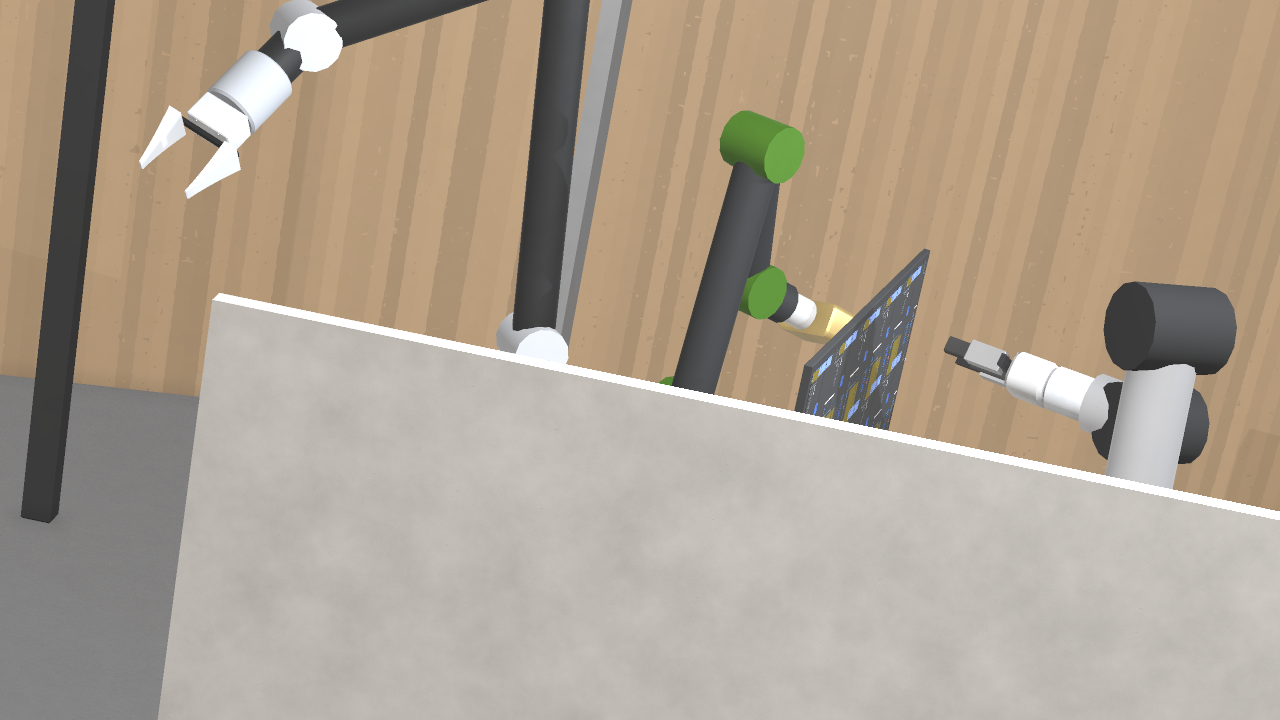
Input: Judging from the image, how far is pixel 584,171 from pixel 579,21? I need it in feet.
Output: around 5.0ft
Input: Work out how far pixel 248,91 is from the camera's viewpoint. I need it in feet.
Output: around 8.7ft
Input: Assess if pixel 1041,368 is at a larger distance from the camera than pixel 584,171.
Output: no
